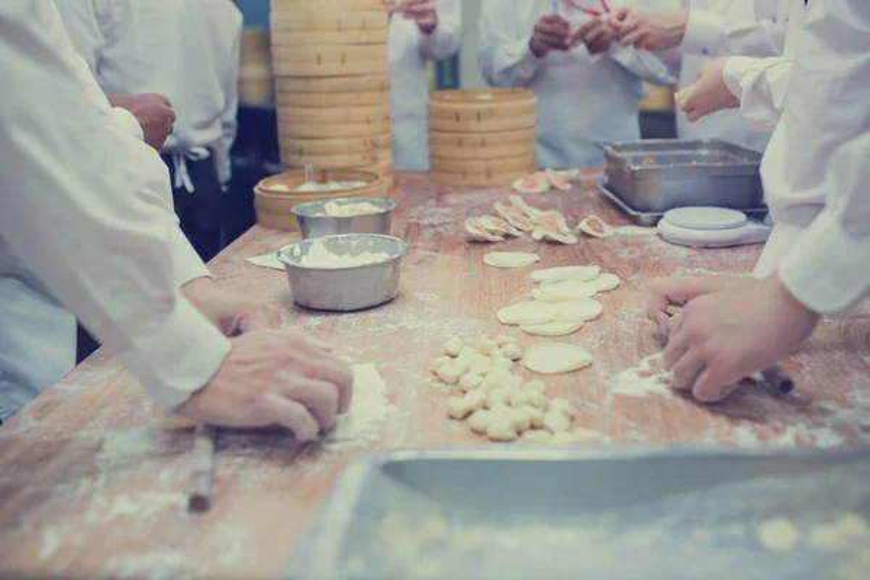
The image puts the rolling pin at 766,376 at a depth of 1.61 m.
The depth of the metal baking tray at 657,215 is 2.28 m.
Relative to the camera, the stainless steel bowl at 345,279 sits at a depth of 1.86 m.
From where the picture was taken, the stainless steel container at 683,174 is about 2.26 m away.
